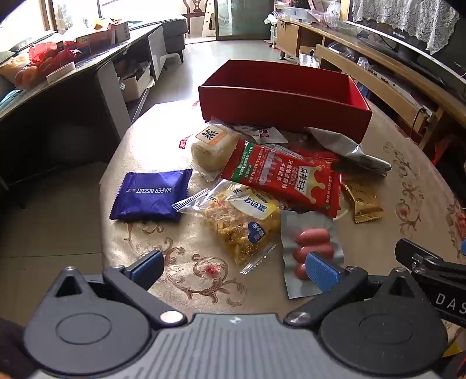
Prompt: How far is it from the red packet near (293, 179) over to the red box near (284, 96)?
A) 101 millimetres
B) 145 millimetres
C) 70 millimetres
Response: B

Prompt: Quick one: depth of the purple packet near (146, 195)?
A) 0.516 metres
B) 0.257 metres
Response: B

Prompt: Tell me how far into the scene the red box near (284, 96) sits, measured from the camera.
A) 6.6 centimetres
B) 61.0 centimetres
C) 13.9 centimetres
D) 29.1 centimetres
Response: D

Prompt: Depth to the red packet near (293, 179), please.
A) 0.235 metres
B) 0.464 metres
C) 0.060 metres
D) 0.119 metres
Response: A

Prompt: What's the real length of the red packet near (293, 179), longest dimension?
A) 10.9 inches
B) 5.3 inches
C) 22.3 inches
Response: B

